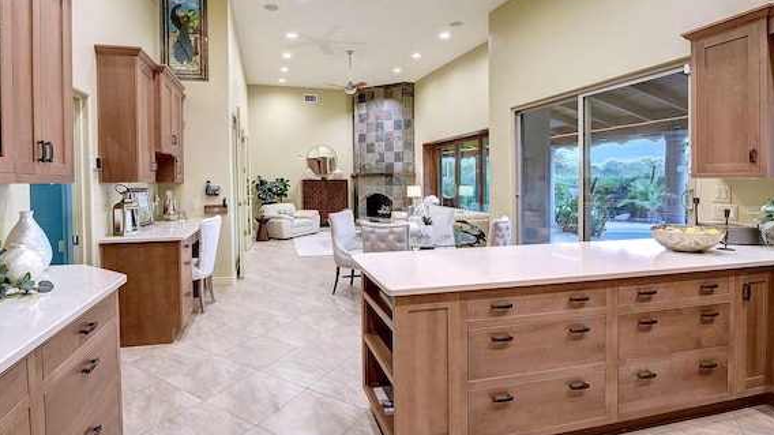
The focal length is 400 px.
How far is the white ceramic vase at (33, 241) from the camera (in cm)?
184.0
